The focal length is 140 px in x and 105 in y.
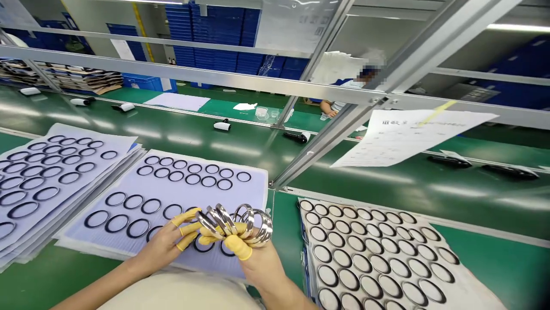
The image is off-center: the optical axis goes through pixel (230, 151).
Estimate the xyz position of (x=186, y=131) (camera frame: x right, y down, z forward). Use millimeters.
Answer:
(-502, -311, 1556)

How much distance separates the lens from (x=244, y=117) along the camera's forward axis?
1195mm

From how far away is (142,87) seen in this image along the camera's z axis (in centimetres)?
156.6

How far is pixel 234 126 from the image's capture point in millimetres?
1002

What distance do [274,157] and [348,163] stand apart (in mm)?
1044

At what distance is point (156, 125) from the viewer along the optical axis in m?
1.572

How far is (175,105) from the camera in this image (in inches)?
46.84

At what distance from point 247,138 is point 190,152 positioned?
737 mm

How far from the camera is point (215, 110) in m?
1.217

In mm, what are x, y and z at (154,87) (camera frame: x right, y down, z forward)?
(-890, -1020, 1607)

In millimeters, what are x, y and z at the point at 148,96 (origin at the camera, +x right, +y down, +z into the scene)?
(-1010, -919, 1683)

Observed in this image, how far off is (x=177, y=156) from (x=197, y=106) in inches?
33.87

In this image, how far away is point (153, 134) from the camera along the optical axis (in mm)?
1581

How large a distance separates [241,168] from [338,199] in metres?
0.494

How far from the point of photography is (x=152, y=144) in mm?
1615

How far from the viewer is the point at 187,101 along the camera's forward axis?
4.115ft

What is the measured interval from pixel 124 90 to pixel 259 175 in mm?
1904
